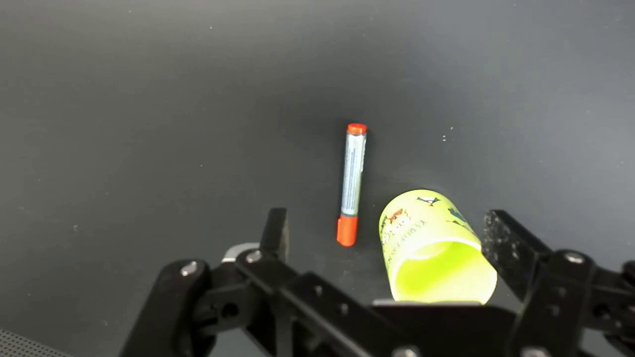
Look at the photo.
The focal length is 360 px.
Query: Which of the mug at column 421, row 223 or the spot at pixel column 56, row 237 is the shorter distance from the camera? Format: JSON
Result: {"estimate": "mug at column 421, row 223"}
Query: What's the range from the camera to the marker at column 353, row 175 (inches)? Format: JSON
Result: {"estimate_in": 13.8}
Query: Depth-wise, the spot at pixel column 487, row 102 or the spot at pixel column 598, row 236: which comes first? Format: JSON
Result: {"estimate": "spot at pixel column 487, row 102"}
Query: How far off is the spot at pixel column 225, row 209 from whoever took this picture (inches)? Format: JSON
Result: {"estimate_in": 15.3}
